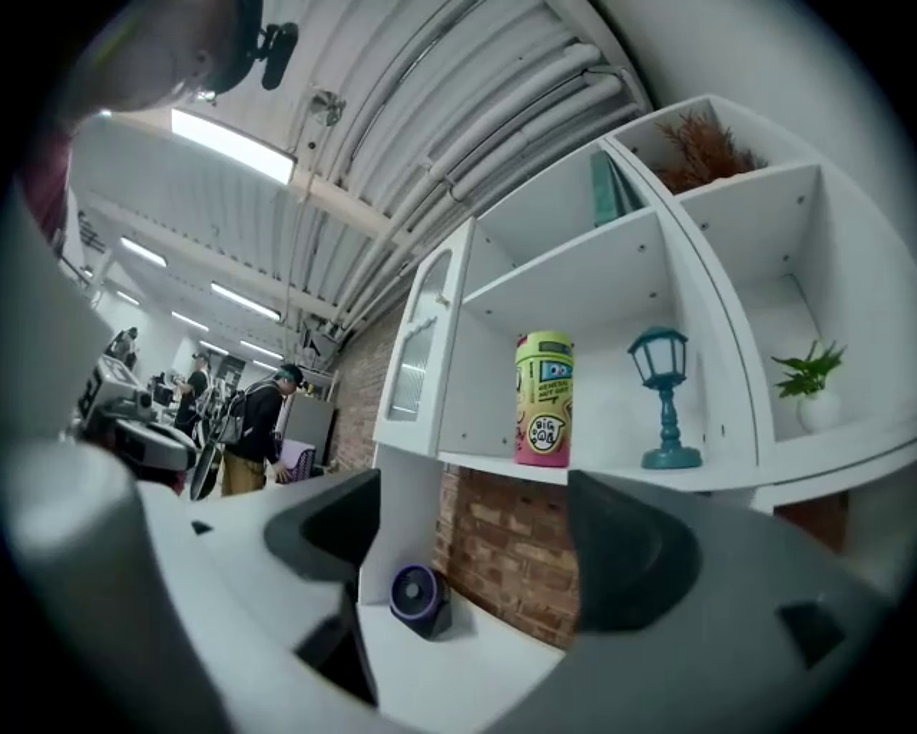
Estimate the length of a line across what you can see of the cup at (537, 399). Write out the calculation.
Actual size ≈ 7.1 cm
Edges: (516, 399), (572, 399)
Size in the image = 572 - 516 = 56 px
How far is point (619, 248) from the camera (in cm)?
26.4
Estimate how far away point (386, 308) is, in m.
2.261
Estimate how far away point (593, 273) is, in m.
0.320
